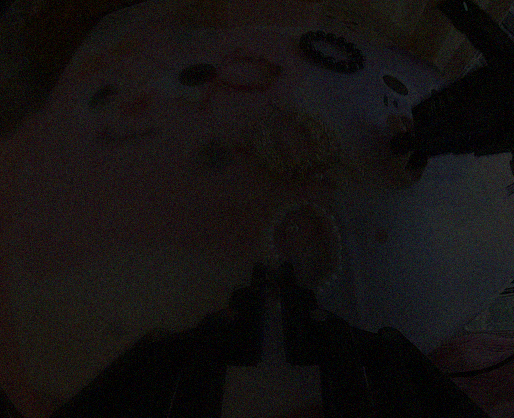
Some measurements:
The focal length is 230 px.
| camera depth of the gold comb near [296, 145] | 18 centimetres |
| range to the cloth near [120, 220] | 15 centimetres |
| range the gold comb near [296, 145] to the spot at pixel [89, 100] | 24 centimetres |
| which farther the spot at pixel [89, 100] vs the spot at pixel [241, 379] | the spot at pixel [89, 100] |
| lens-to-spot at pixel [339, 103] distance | 20 centimetres |
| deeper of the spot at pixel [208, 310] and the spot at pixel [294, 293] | the spot at pixel [208, 310] |
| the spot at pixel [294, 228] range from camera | 16 centimetres |
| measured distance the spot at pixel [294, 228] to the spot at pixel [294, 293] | 7 centimetres |
